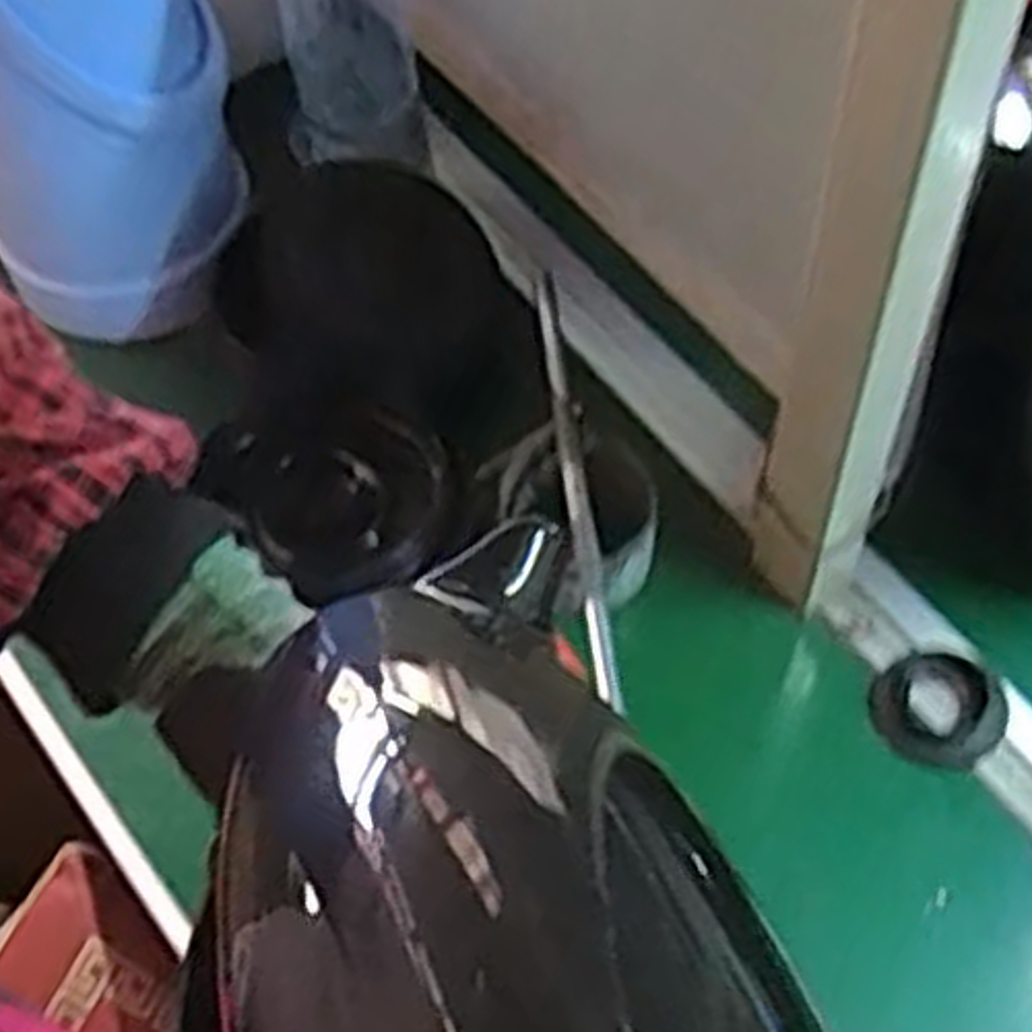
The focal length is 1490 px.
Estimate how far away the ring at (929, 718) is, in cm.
69.4
